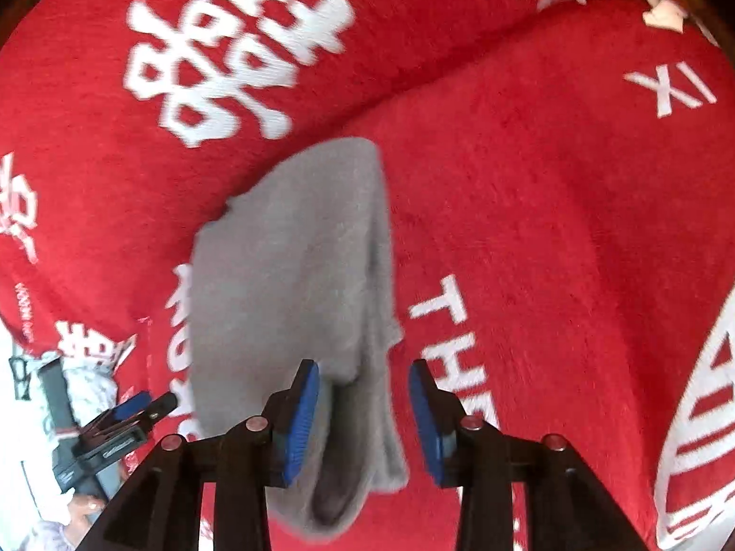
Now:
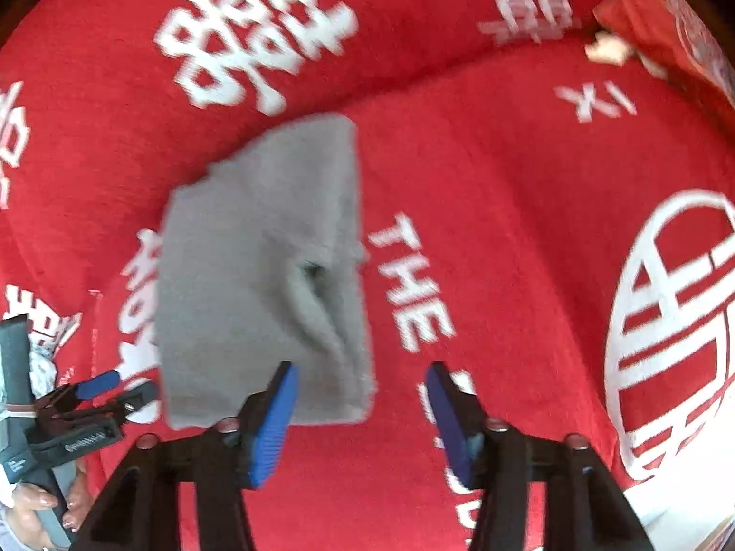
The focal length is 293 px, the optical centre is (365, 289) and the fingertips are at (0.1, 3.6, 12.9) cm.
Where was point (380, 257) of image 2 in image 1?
[420, 335]
